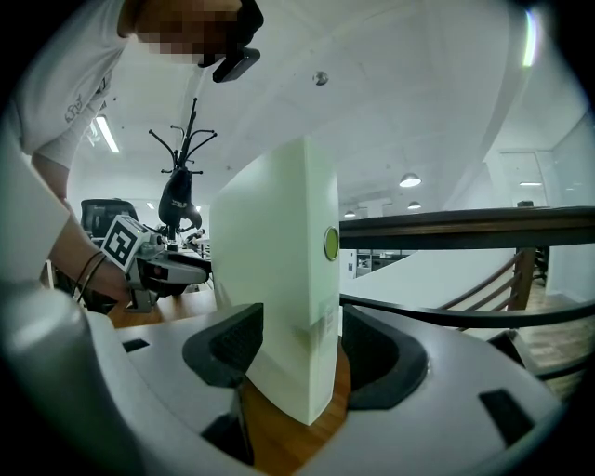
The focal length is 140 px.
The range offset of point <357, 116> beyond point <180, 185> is 182 cm.
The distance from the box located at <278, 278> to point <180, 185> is 69 cm.
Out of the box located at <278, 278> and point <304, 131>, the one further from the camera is point <304, 131>.
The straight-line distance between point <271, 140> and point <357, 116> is 215 cm.
